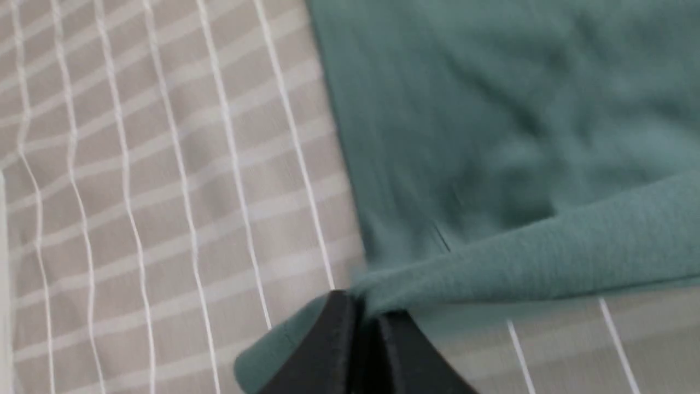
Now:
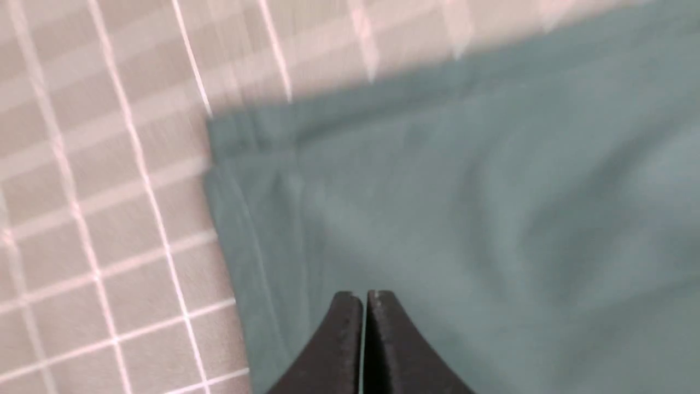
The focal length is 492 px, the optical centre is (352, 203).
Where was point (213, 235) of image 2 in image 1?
out of view
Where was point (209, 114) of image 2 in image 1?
out of view
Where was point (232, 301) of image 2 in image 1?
[304, 20]
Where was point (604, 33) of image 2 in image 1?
out of view
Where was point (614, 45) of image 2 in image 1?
out of view
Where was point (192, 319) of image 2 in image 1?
[273, 40]
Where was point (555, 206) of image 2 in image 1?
out of view
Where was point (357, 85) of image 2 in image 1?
out of view
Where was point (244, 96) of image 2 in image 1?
out of view
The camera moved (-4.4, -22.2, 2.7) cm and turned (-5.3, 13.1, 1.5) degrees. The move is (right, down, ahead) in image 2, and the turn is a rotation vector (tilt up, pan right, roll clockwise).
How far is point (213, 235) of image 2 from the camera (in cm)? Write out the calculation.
In image 1: out of view, so can't triangulate
Depth by eye ≈ 30.2 cm
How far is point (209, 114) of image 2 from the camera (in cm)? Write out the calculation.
In image 1: out of view, so can't triangulate
Depth by eye ≈ 30.0 cm
